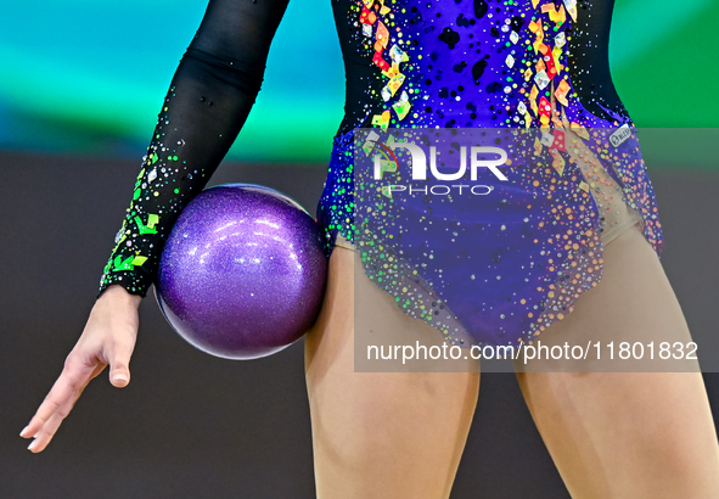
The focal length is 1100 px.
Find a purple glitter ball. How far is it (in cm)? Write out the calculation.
Pixel: (242, 272)
Opposite edges: (215, 355), (268, 188)
Apparent span = sqrt((268 - 215)^2 + (355 - 188)^2) = 175 px
Real span ≈ 18.5 cm
Depth = focal length * real span / apparent span = 1100 * 18.5 / 175 = 116.3 cm
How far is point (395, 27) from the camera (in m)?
1.183
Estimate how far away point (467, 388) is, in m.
1.150
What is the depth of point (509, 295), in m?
1.139
